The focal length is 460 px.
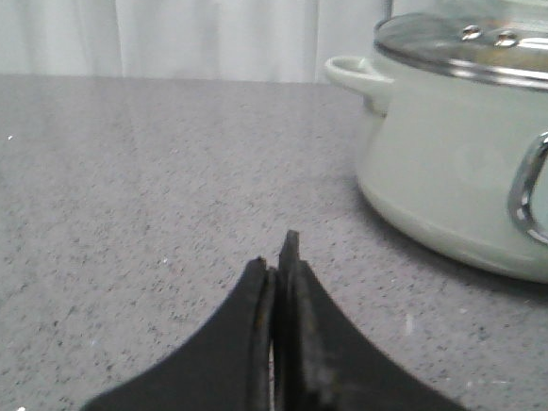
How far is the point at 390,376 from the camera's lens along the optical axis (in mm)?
69

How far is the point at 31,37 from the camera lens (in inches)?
28.77

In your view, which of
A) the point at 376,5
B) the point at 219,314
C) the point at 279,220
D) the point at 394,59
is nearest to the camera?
the point at 219,314

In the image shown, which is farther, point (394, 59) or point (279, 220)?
point (279, 220)

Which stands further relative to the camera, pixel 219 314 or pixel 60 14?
pixel 60 14

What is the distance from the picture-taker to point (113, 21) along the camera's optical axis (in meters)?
0.718

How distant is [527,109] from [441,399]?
0.729 ft

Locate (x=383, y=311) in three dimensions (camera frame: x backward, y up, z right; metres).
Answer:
(-0.279, -0.063, 0.065)

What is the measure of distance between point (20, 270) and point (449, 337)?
27.0cm

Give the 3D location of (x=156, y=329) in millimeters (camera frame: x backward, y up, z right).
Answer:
(-263, -69, -66)

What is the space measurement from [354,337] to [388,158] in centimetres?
24.8

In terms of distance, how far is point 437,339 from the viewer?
0.260m

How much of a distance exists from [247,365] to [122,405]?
2.0 centimetres

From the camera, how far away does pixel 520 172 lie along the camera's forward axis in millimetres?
251

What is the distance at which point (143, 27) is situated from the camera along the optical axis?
0.723 metres

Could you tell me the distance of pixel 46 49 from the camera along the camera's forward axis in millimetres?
741

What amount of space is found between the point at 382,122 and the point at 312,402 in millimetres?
270

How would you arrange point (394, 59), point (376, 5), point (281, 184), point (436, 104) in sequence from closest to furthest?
1. point (436, 104)
2. point (394, 59)
3. point (281, 184)
4. point (376, 5)

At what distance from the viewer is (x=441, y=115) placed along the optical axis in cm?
27.0

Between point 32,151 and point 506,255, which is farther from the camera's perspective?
point 32,151

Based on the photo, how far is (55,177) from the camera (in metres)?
0.431

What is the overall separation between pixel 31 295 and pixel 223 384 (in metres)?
0.264

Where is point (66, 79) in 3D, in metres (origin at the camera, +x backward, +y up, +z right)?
(-0.749, 0.203, -0.334)
